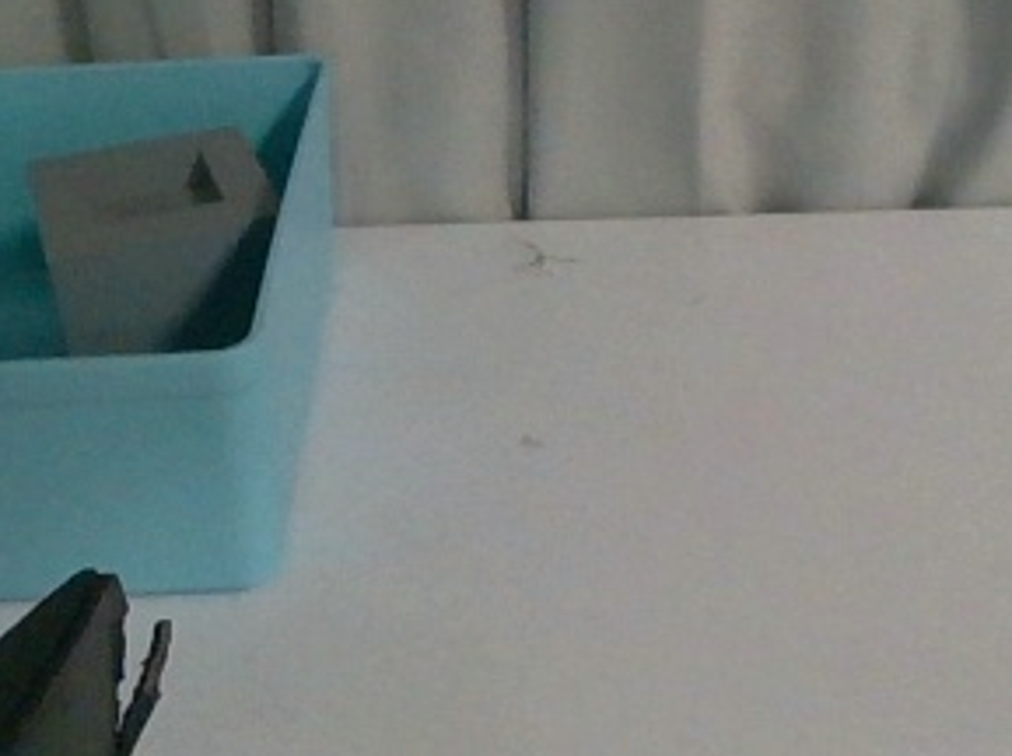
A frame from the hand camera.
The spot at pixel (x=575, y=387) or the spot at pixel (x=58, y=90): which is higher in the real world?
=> The spot at pixel (x=58, y=90)
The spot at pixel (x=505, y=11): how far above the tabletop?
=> About 11.0 cm
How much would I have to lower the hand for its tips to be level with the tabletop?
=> About 26.7 cm
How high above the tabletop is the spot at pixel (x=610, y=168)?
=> About 2.8 cm
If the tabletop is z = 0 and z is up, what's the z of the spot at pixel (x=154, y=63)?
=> About 10.4 cm
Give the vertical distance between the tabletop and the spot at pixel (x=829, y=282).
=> About 0.0 cm
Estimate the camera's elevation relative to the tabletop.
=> About 33.9 cm
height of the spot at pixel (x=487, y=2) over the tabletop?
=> About 11.5 cm
